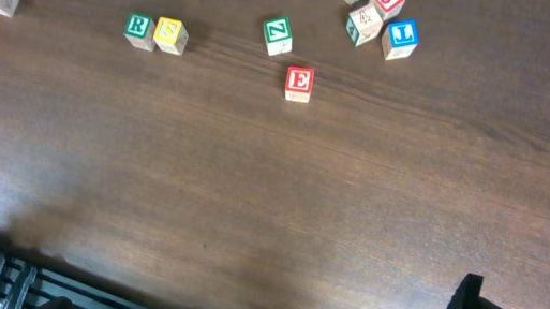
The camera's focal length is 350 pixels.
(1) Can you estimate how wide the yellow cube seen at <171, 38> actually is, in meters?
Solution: 0.040 meters
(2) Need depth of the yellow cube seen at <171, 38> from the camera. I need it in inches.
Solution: 17.2 inches
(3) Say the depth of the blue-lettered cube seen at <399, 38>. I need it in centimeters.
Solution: 40.6 centimeters
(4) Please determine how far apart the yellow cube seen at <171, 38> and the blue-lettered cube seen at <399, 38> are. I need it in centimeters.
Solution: 27.7 centimeters
